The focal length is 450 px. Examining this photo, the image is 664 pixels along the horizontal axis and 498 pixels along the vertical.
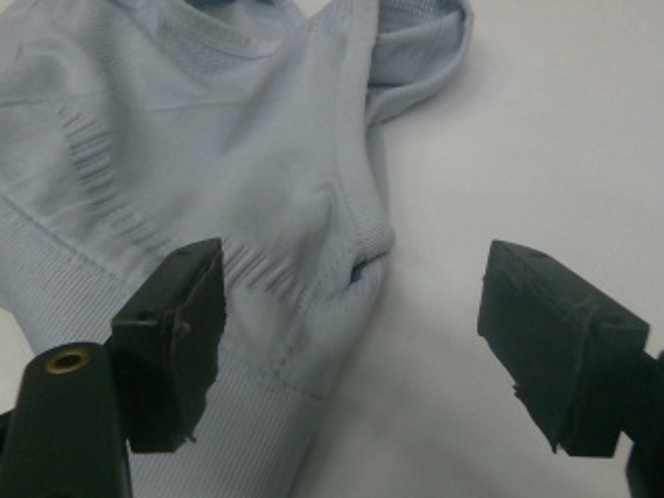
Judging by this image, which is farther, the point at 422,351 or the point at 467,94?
the point at 467,94

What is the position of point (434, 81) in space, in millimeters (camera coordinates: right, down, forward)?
(53, -87, 238)

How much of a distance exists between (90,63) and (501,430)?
0.783 ft

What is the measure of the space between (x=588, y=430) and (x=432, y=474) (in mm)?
95

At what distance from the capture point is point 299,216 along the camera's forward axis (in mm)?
190

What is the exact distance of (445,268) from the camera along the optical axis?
0.197 metres

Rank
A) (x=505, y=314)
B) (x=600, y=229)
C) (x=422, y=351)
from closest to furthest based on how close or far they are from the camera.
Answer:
(x=505, y=314)
(x=422, y=351)
(x=600, y=229)

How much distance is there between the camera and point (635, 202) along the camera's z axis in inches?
8.43

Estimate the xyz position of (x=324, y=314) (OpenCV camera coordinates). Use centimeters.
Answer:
(-0.3, 2.5, 17.1)

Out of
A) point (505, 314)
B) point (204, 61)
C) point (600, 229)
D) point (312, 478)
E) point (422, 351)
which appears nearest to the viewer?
point (505, 314)

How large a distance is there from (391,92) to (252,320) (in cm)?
14.5

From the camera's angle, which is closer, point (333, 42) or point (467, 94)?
point (333, 42)

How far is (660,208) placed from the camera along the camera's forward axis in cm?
21.2

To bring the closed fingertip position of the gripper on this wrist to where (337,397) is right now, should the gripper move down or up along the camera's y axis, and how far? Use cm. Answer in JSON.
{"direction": "down", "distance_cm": 4.9}

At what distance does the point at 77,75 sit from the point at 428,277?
0.614ft

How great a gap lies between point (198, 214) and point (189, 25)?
120mm

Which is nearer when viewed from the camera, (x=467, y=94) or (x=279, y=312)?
(x=279, y=312)

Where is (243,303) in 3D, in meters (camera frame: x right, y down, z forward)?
(-0.032, 0.020, 0.162)

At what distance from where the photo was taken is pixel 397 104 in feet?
0.787

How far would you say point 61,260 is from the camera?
0.157 metres

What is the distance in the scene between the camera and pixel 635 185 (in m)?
0.220

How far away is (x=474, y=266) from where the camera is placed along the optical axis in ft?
0.646

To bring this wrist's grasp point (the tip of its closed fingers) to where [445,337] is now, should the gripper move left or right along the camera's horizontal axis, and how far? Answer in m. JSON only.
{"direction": "right", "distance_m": 0.041}

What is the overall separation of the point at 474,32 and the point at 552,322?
0.865 feet

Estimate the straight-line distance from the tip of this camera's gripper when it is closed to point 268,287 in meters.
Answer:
0.063

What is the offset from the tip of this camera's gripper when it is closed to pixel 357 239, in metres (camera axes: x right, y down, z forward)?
(0.007, -0.010, 0.071)

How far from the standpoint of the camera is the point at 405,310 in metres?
0.187
